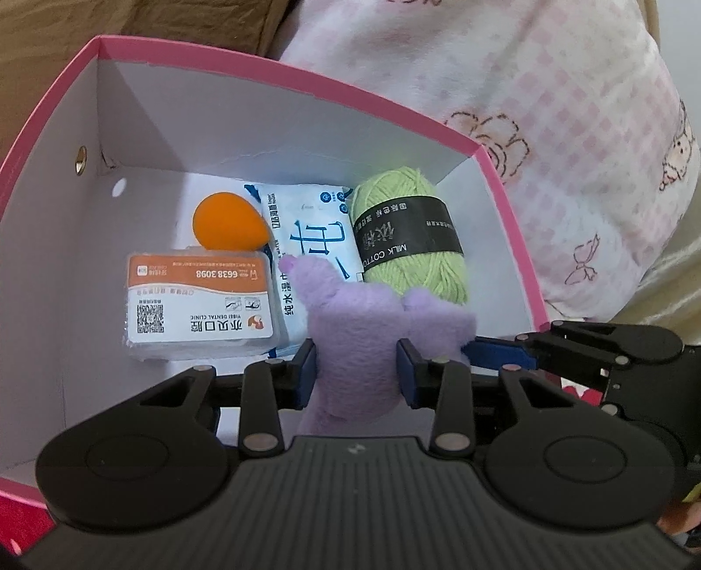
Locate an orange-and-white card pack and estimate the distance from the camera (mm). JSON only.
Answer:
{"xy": [200, 307], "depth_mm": 155}

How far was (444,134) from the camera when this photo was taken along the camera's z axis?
21.9 centimetres

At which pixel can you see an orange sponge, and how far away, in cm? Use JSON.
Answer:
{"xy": [230, 223], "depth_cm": 18.1}

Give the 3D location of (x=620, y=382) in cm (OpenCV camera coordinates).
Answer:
(11.7, 4.9, 10.2)

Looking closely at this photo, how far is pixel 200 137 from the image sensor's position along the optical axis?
18.6 centimetres

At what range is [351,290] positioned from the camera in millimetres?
151

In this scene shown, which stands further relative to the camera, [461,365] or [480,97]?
[480,97]

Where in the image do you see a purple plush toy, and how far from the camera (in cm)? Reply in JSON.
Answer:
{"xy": [359, 333], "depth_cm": 14.0}

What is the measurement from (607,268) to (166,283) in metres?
0.478

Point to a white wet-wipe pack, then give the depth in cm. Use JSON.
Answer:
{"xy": [313, 245], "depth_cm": 21.5}

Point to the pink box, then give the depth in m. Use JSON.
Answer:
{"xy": [280, 70], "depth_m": 0.154}

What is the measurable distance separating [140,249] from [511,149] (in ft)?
0.998

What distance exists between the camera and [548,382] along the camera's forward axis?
3.14 inches

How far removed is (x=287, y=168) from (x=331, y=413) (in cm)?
17.1

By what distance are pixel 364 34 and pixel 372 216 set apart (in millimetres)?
131

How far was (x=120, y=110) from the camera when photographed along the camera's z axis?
0.144m

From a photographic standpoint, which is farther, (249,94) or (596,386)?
(249,94)

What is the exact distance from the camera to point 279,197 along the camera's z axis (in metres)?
0.212

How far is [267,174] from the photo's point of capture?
23.2 cm

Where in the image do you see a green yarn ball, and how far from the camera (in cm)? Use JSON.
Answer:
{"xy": [409, 239], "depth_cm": 21.0}

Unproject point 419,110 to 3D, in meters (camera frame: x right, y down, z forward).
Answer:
(0.050, -0.123, 0.228)

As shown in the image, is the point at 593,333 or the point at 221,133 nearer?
the point at 593,333

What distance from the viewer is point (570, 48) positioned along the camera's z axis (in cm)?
18.3
